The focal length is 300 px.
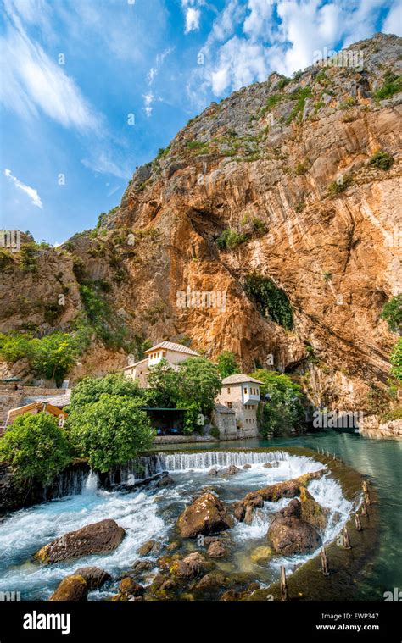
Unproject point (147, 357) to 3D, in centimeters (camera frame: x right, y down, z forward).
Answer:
(-755, 508, 4253)

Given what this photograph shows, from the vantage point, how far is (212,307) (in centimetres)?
4991

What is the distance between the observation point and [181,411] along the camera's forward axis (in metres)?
30.9

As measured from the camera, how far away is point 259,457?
2078 cm

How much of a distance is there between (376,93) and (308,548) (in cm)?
5014

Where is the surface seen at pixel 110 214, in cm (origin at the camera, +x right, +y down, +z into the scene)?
(-2186, -2587, 7225)

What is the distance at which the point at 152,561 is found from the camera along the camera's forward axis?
889 cm

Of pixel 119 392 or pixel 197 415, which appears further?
pixel 197 415

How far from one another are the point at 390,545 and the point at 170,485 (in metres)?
11.0

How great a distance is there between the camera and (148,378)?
31625mm

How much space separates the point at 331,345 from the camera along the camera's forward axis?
141ft

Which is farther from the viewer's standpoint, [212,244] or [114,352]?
[212,244]

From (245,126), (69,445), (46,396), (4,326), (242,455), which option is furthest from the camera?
(245,126)

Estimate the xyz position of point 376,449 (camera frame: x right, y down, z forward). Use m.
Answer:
(14.35, 10.49, 24.45)

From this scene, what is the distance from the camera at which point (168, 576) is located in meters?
7.93

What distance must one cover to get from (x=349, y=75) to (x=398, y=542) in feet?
189

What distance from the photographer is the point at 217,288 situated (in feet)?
166

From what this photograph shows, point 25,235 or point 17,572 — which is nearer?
point 17,572

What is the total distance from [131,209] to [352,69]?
44512 mm

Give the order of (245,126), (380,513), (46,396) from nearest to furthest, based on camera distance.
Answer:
1. (380,513)
2. (46,396)
3. (245,126)

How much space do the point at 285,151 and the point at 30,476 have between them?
50.4m

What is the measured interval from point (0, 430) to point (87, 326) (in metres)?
23.5

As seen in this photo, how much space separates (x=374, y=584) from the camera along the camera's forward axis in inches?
281
